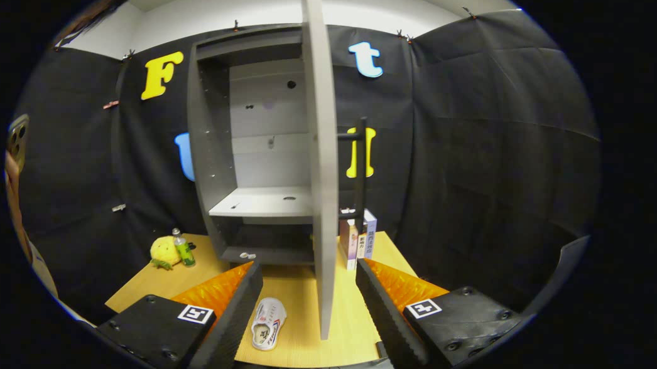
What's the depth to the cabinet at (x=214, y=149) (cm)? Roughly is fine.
Roughly 62 cm.
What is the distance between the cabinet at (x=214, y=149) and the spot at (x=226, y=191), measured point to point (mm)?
Roughly 191 mm.
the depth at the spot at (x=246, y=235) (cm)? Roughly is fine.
Roughly 77 cm.
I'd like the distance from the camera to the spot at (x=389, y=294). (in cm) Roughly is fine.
Roughly 9 cm.
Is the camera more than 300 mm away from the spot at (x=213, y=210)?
Yes.
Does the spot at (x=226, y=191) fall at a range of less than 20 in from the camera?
No.
